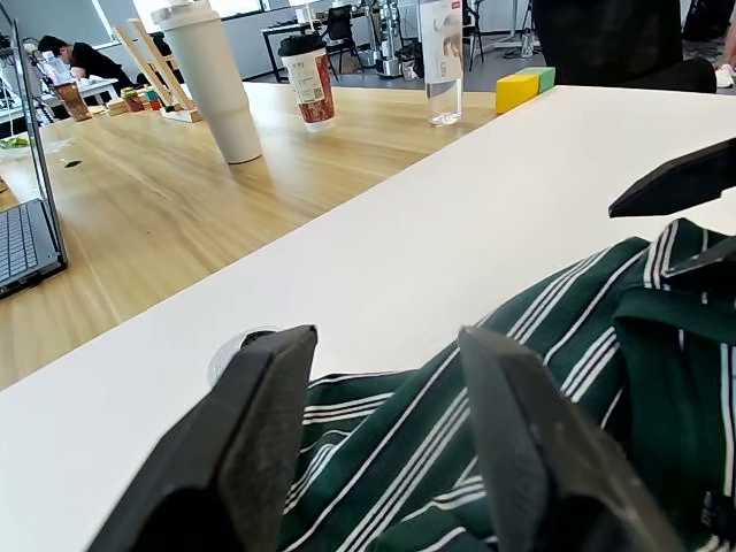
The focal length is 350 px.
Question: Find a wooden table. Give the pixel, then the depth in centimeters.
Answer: (x=174, y=183), 54 centimeters

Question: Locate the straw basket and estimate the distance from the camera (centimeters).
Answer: I can't tell, because I don't see any straw basket.

